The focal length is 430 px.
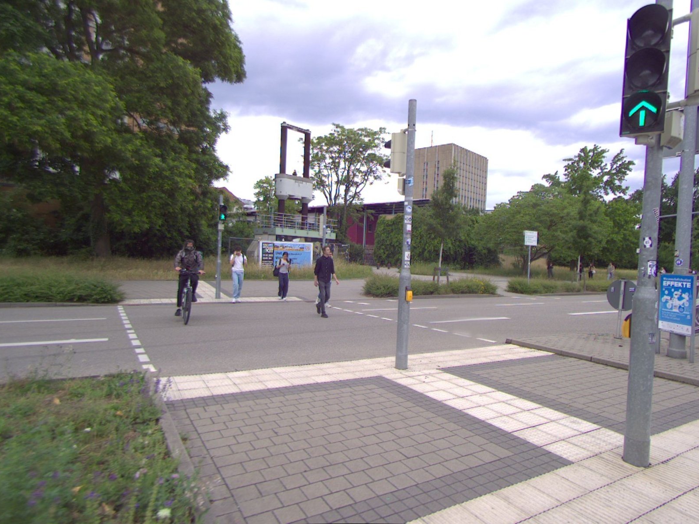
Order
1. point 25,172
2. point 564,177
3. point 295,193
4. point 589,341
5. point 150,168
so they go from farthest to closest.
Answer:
1. point 564,177
2. point 295,193
3. point 150,168
4. point 25,172
5. point 589,341

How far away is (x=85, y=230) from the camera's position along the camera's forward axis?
28.5 meters

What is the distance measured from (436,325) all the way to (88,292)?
10052 mm

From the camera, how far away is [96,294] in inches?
506

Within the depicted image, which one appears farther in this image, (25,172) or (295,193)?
(295,193)

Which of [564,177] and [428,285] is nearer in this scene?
[428,285]

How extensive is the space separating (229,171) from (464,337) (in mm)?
19311

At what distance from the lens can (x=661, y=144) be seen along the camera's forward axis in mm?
3020

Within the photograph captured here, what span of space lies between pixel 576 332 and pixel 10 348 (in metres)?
10.2

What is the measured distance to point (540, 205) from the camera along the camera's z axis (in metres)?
34.9

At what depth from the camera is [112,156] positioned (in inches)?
729

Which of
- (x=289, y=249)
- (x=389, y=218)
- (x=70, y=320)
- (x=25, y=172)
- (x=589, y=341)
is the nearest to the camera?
(x=589, y=341)

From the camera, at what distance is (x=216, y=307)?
1287cm

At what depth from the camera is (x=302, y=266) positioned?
24.5 metres

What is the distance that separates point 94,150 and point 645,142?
64.7 feet

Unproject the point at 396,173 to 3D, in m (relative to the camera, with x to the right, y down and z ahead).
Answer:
(0.65, -1.18, 5.97)

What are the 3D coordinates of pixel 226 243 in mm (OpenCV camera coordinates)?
(-9698, -1447, 34153)

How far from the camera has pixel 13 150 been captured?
16674 millimetres

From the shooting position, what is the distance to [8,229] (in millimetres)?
26197

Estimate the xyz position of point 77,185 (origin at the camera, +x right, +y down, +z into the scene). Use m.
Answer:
(-10.89, -2.94, 17.51)

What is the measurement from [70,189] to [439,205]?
15.3 m

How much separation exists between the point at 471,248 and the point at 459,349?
40672 millimetres

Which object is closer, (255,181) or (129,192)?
(129,192)
